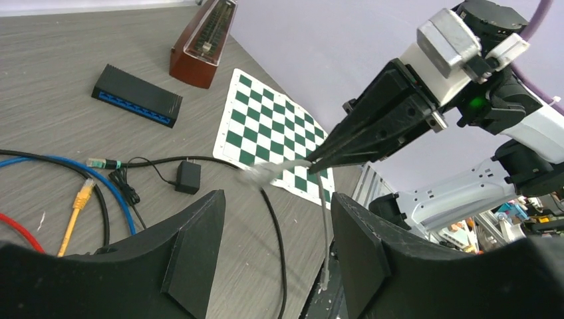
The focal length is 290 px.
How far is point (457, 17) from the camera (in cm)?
20.8
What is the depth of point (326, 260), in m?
0.60
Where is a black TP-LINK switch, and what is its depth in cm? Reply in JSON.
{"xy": [122, 90], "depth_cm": 49.9}
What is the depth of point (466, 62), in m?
0.21
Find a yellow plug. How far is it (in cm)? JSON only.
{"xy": [83, 196], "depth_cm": 38.4}
